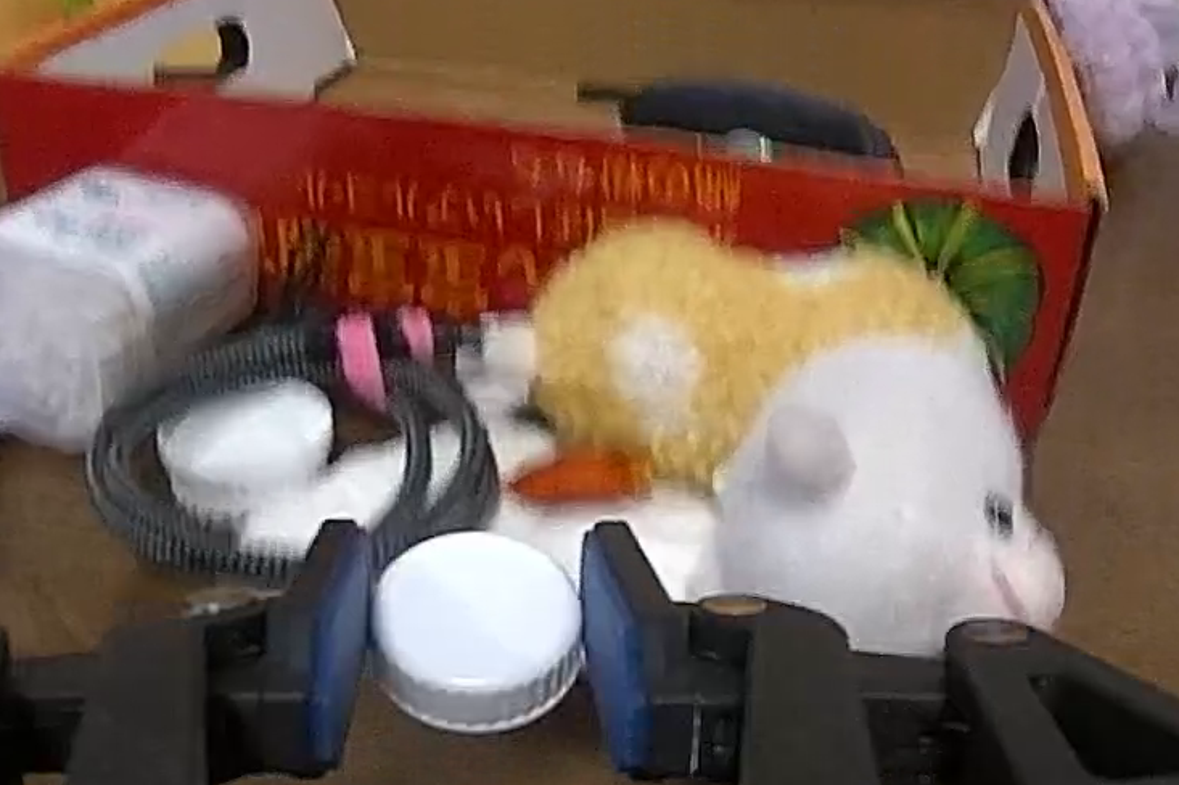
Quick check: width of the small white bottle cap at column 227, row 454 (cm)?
4.1 centimetres.
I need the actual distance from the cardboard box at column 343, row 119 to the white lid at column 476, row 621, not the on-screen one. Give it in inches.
8.4 inches.
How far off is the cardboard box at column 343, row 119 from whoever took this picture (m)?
0.316 metres.
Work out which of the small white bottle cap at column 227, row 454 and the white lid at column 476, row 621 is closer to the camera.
The white lid.
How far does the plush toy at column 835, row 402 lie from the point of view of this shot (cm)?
20.1 centimetres.
